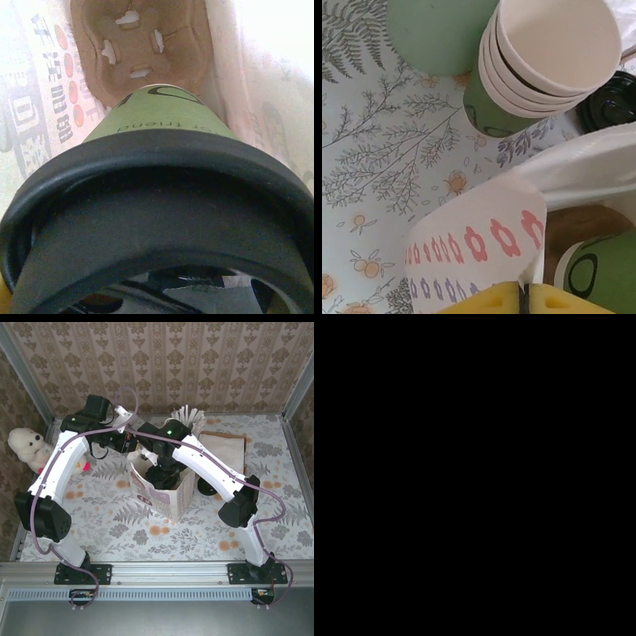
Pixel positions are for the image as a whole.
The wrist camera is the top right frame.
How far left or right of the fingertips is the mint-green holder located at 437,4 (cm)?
Left 6.0 cm
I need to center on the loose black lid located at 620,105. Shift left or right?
Right
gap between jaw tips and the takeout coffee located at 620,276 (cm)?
11.1 cm
